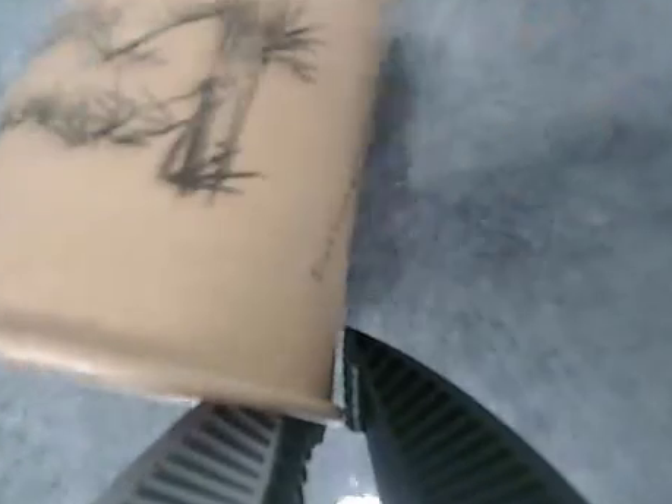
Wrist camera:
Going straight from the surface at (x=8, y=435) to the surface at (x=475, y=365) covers 129 mm.
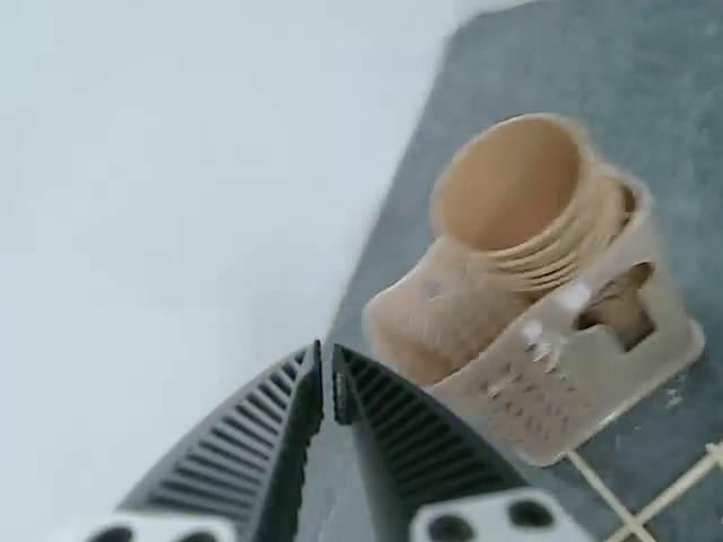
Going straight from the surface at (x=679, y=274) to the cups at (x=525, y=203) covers 162 mm.
